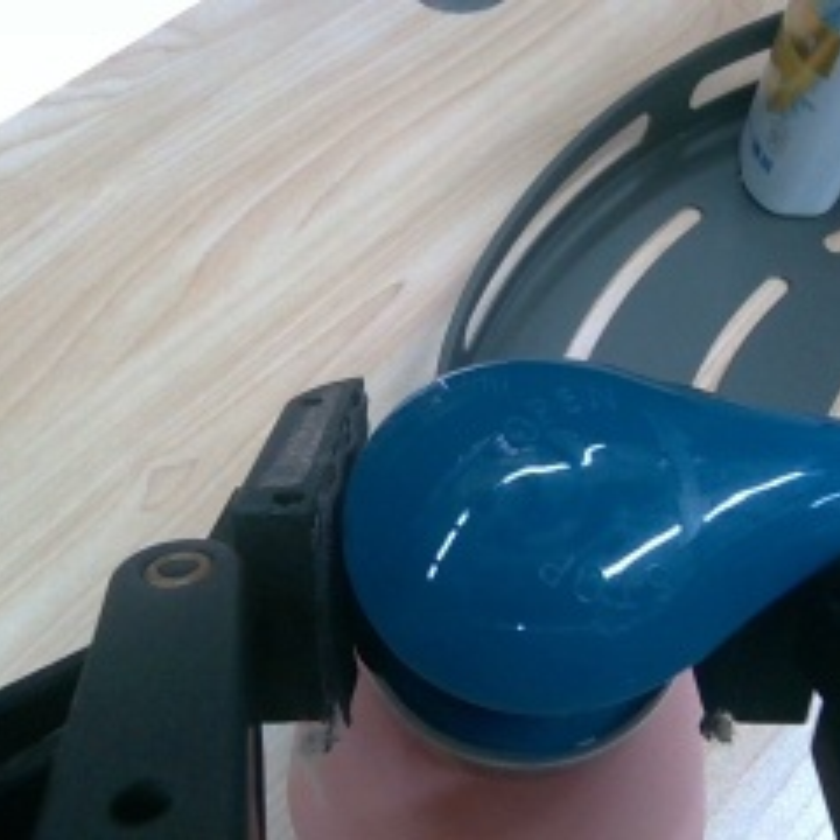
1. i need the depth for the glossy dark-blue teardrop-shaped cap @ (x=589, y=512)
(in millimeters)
Looks like 75 mm.
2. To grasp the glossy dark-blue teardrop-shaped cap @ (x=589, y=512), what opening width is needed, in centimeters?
It measures about 4.6 cm.
